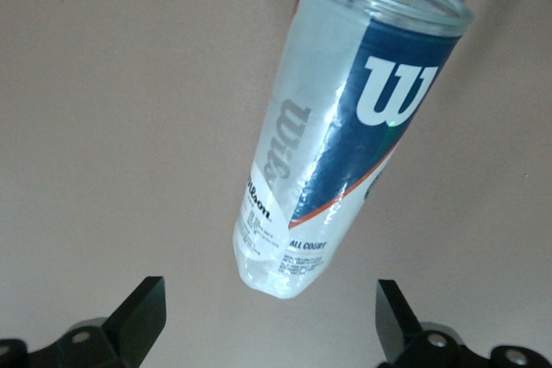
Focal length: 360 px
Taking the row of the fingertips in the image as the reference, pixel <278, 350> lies below it.
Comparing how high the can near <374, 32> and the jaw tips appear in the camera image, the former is higher.
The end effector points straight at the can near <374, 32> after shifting 4.1 centimeters to the right and 11.5 centimeters up.
